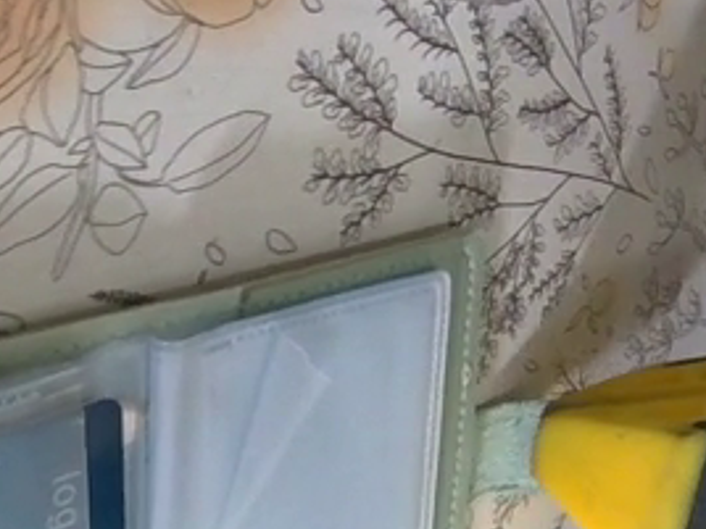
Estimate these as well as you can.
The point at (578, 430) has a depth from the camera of 20.9 centimetres.
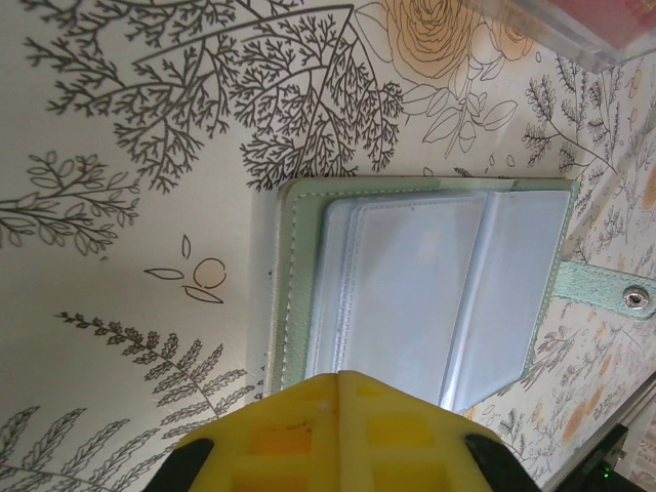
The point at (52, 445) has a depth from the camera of 7.8 centimetres.
